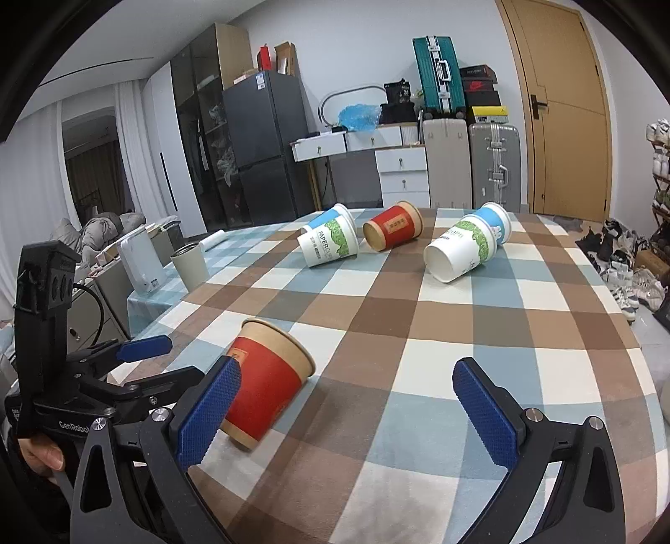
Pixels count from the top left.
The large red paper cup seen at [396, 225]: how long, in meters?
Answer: 0.10 m
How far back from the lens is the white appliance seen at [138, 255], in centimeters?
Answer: 66 cm
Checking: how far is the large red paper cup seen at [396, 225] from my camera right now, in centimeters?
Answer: 41 cm
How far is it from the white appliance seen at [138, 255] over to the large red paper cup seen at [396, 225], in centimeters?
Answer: 84 cm
